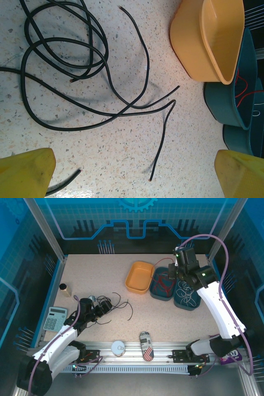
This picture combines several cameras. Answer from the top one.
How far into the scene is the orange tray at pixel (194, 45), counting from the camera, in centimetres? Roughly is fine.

It's roughly 25cm from the lens.

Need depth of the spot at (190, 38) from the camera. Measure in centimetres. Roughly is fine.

24cm or so.

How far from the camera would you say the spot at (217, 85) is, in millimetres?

339mm or so.

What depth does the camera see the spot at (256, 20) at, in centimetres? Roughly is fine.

Around 61cm.

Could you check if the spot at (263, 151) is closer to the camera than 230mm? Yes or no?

No.

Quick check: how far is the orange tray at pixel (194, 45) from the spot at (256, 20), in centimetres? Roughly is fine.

Estimated: 57cm.

